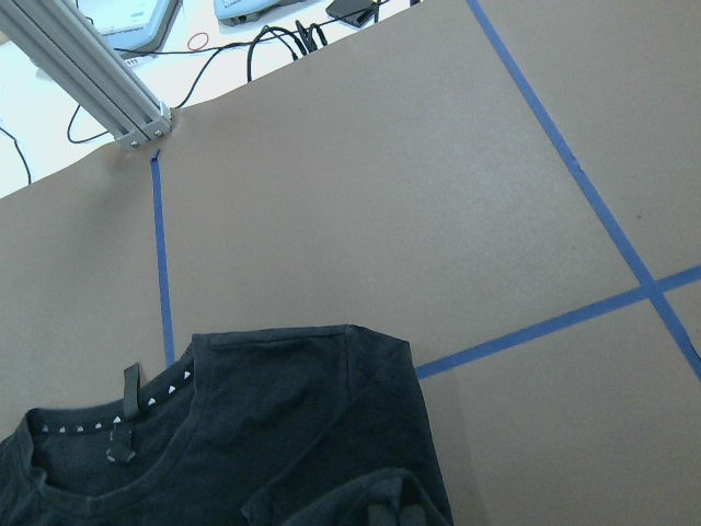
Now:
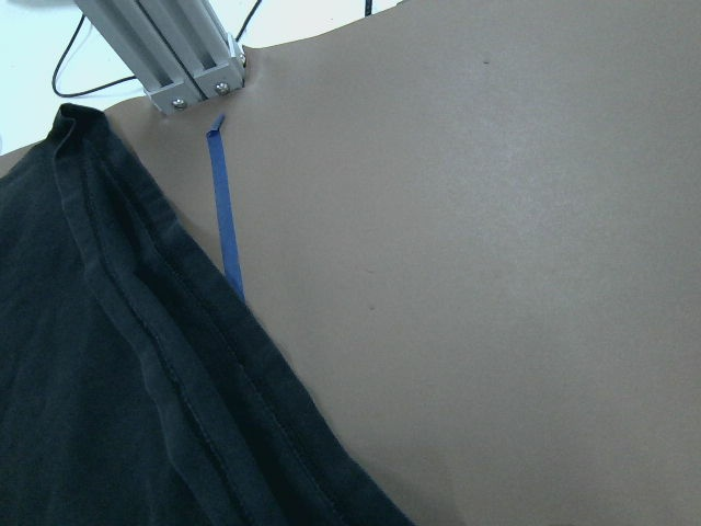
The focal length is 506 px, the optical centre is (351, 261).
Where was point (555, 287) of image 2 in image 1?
[316, 226]
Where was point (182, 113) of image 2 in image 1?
[137, 149]
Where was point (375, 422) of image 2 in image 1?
[223, 300]
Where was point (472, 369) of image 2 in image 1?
[271, 270]
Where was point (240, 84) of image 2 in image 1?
[169, 130]
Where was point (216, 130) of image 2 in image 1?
[155, 158]
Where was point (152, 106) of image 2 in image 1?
[120, 147]
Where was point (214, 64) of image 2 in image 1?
[151, 120]
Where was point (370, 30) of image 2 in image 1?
[244, 92]
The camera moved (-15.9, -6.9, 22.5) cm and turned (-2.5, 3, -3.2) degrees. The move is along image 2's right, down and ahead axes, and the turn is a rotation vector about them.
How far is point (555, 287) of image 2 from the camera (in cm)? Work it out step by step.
Match in image 1: (316, 226)
Lens distortion: small
Without the rotation = (316, 226) rotated by (2.5, -3, 3.2) degrees = (292, 201)
Shift in x = 292 - 555 = -263 px
Pixels from centre = 292 - 351 = -59 px
Depth = (focal length * move right - pixels from centre * move ahead) / shift = (506 * (-15.9) - (-59) * 22.5) / (-263) = (-8045.4 - (-1327.5)) / (-263) = -6717.9 / (-263) = 25.5 cm
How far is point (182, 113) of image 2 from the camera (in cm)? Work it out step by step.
Match in image 1: (137, 149)
Lens distortion: small
Without the rotation = (137, 149) rotated by (2.5, -3, 3.2) degrees = (110, 110)
Shift in x = 110 - 182 = -72 px
Pixels from centre = 110 - 351 = -241 px
Depth = (focal length * move right - pixels from centre * move ahead) / shift = (506 * (-15.9) - (-241) * 22.5) / (-72) = (-8045.4 - (-5422.5)) / (-72) = -2622.9 / (-72) = 36.4 cm
